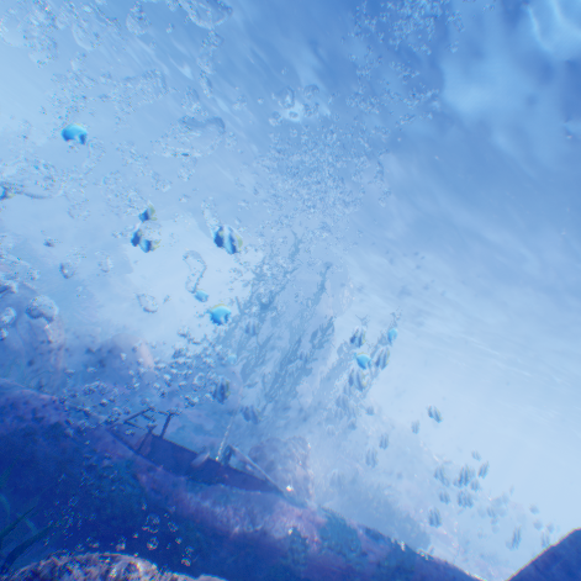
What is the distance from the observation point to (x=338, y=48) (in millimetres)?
12073

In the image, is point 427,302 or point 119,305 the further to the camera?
point 119,305

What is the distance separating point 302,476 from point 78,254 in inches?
1067

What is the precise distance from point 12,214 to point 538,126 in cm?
3089

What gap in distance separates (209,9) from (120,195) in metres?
19.0

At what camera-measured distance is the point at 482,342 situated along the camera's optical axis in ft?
99.3

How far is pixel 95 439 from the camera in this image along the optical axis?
5754 mm

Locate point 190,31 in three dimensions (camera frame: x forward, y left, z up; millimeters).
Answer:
(15571, 3983, 10507)

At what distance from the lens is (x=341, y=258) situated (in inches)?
1210

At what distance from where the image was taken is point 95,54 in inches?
876

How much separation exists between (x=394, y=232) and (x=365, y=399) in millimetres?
14472

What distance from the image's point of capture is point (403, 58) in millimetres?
11010

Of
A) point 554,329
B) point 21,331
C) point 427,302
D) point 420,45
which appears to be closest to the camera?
point 21,331

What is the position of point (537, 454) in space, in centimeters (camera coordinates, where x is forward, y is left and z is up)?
(6843, -4379, -2874)

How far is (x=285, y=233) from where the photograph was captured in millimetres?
29524

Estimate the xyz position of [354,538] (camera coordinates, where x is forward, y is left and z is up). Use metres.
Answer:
(5.37, -0.87, -3.20)

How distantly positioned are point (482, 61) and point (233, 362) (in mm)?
11173

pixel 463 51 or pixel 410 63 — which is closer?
pixel 463 51

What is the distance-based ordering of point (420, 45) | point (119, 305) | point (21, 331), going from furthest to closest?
point (119, 305), point (420, 45), point (21, 331)

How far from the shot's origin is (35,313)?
9.96m

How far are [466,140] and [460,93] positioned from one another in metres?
1.93

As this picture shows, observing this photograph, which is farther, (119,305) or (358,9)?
(119,305)

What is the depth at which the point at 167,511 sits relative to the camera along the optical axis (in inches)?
210
